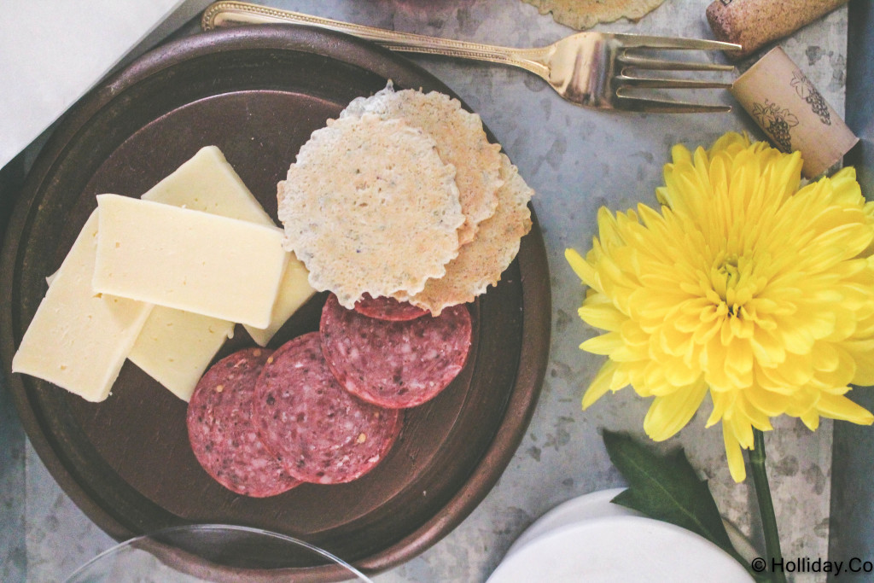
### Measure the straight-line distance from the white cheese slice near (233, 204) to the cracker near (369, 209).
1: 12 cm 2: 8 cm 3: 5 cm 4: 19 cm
3

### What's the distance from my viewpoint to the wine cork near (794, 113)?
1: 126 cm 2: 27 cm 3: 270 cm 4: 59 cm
2

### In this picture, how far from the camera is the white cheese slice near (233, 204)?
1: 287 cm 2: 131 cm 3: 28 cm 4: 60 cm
3

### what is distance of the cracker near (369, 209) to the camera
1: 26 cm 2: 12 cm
1

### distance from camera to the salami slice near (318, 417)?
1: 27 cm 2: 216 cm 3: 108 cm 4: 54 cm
1

